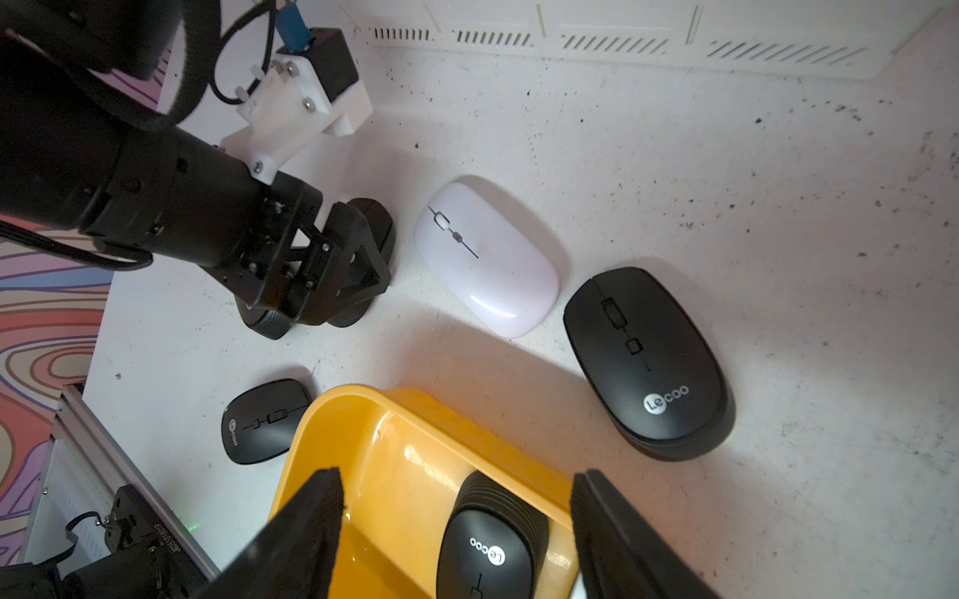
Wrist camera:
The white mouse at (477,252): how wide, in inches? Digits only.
2.2
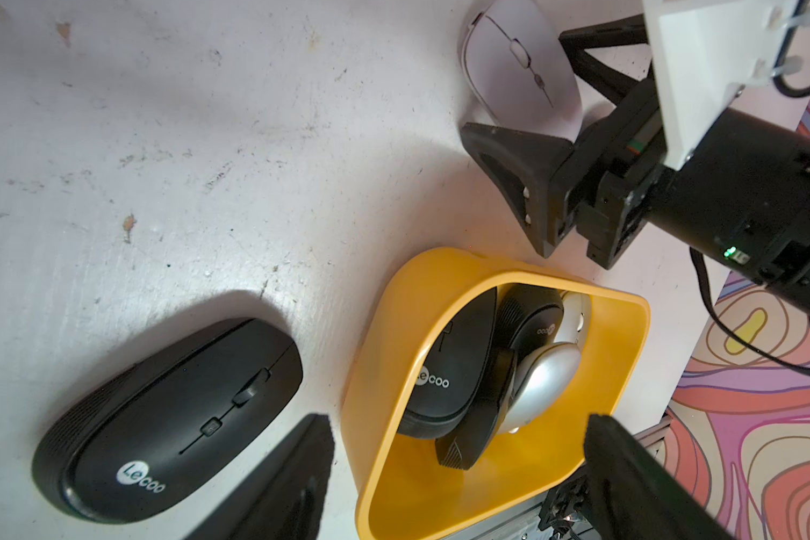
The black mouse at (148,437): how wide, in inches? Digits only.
2.3
